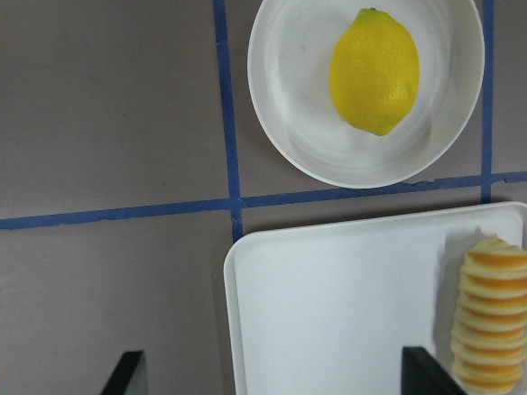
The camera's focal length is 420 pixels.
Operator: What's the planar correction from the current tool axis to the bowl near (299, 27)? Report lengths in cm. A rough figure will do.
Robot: You'd move 4 cm to the right and 18 cm up.
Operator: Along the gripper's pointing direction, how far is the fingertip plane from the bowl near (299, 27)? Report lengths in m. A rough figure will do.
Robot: Still 0.20 m.
